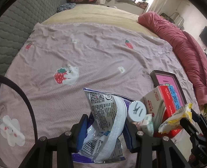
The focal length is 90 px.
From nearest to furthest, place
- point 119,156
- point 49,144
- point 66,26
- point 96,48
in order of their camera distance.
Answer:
point 49,144 → point 119,156 → point 96,48 → point 66,26

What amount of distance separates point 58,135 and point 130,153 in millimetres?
221

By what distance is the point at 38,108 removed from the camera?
0.688 feet

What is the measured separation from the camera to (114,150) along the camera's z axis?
0.08 meters

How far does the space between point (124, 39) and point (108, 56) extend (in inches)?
8.88

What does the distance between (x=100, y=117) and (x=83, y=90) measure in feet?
0.61

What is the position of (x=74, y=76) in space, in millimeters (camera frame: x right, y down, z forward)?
(-101, -26, 295)

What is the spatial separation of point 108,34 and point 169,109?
0.51m

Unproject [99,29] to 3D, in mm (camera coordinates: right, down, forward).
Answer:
(-27, -353, 493)

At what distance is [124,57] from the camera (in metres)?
0.41

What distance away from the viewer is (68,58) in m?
0.34

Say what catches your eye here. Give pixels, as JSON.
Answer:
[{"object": "rolled red duvet", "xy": [193, 56]}]

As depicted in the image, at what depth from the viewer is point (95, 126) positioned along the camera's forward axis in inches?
3.94

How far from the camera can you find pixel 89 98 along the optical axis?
0.329ft

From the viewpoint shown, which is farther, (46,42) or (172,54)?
(172,54)

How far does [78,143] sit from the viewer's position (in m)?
0.06

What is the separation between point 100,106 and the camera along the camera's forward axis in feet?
0.32

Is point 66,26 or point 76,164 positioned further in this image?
point 66,26
